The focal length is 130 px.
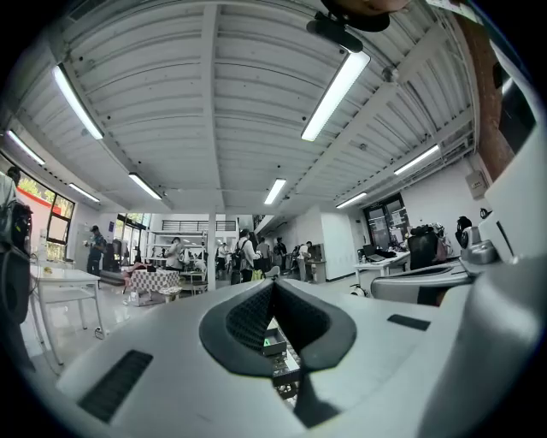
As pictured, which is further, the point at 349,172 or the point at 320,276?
the point at 320,276

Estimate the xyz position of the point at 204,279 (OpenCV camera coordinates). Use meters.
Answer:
(-2.009, 1.829, 3.333)

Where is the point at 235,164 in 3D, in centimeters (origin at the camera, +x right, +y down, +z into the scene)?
(-77.2, -108.4, 249.6)

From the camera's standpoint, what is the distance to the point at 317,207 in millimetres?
4510

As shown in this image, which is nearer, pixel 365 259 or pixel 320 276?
pixel 365 259

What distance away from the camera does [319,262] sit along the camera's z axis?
406.1 cm

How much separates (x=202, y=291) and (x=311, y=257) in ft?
12.310

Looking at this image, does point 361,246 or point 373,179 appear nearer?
point 373,179

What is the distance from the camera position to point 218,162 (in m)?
2.337

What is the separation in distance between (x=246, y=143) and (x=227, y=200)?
248.9 centimetres

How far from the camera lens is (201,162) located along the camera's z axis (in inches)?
90.68

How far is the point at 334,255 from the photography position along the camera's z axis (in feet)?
13.531

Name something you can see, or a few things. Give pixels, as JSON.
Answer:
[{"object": "green-marked container", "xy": [272, 344]}]

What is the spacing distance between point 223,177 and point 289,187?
71.79 inches

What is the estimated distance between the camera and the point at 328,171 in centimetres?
293.4

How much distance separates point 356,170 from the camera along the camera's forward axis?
2.908m

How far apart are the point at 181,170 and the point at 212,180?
0.748 metres

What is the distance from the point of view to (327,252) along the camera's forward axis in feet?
13.388
